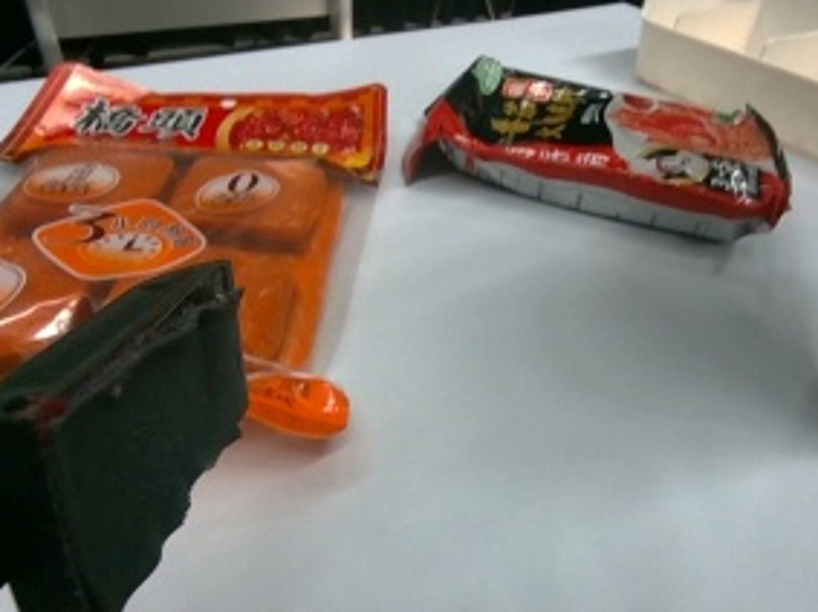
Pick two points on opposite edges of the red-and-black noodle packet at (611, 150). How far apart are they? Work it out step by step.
Physical size ≈ 19.5 cm
Edges: (426, 113), (791, 186)
Size in the image = √((791 - 426)² + (186 - 113)²) = 372 px
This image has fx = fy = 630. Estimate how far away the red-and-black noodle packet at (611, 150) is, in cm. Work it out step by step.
Distance = focal length · physical size / size in the image = 630 · 19.5 / 372 = 33.0 cm
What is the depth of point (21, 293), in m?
0.204
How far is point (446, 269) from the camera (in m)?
0.285
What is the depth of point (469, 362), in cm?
24.0
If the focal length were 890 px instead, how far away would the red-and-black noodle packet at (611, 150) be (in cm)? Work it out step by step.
Distance = focal length · physical size / size in the image = 890 · 19.5 / 372 = 46.7 cm
